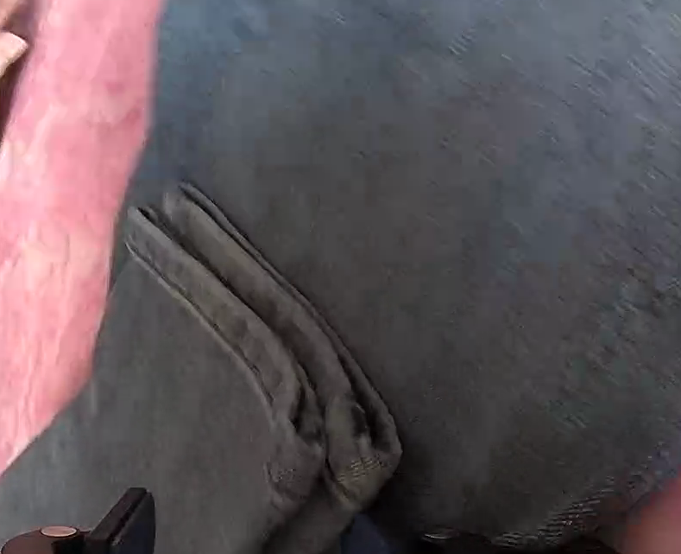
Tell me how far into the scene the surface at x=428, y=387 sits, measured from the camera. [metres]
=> 0.134 metres
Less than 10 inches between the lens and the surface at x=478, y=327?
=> yes
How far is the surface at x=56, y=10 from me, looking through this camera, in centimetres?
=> 57.8 centimetres
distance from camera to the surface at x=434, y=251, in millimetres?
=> 140 millimetres
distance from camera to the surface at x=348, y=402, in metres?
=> 0.141 metres
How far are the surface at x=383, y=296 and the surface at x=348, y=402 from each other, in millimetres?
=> 25 millimetres
